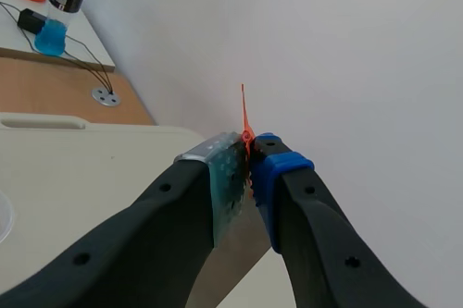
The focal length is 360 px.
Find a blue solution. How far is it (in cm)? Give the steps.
Location: (50, 40)
Endpoints: (47, 55), (53, 19)
Size in the image = √((53 - 47)² + (55 - 19)²) = 36 px
True size ≈ 9.3 cm
Depth = focal length · true size / size in the image = 360 · 9.3 / 36 = 93.0 cm
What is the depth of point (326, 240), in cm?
7.1
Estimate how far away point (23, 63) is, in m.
0.88
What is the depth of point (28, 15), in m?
0.94
